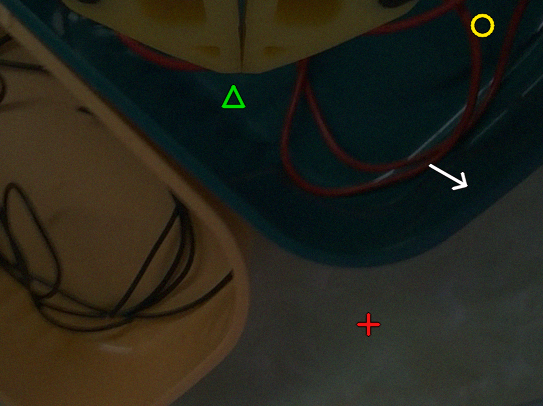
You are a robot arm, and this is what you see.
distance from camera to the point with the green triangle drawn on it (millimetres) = 213
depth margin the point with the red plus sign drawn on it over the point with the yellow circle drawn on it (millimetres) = 54
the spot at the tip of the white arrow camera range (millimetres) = 161
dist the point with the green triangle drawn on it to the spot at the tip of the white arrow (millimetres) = 113
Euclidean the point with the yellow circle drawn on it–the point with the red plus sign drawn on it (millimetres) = 156
